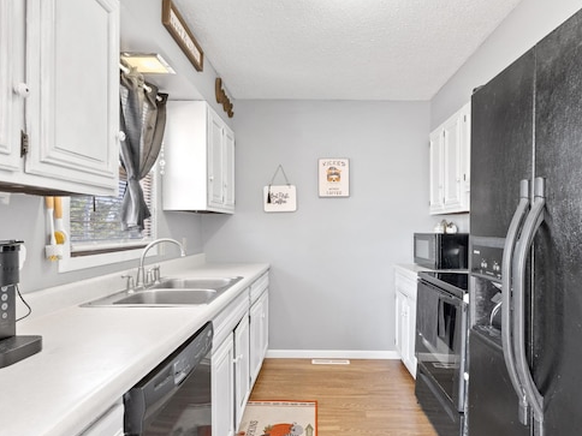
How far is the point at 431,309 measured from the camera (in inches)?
104

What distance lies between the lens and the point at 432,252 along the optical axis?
330 centimetres

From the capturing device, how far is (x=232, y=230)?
13.4 ft

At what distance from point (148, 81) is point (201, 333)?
167 cm

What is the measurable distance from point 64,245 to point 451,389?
2065 mm

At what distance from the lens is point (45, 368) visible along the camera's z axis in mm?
1021

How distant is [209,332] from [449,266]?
2169 millimetres

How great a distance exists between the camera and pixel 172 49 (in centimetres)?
235

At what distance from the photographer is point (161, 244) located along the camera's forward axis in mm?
2998

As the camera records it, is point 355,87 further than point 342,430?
Yes

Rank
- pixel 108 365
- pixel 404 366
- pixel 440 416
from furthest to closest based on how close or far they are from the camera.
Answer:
pixel 404 366 > pixel 440 416 > pixel 108 365

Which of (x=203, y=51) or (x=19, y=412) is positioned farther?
(x=203, y=51)

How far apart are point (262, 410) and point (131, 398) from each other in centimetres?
200

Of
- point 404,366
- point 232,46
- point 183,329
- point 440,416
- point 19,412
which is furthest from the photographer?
point 404,366

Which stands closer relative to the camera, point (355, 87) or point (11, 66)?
point (11, 66)

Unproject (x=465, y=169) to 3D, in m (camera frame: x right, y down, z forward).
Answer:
(1.23, -0.34, 2.89)

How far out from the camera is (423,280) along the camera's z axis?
283 cm

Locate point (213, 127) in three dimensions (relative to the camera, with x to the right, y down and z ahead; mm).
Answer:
(-577, -676, 3198)

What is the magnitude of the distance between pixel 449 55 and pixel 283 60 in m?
1.22

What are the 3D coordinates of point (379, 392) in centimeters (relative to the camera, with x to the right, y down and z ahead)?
(67, 133, 313)

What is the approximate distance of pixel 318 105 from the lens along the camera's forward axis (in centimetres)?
407

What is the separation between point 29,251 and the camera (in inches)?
65.1

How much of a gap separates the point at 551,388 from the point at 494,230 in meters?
0.48
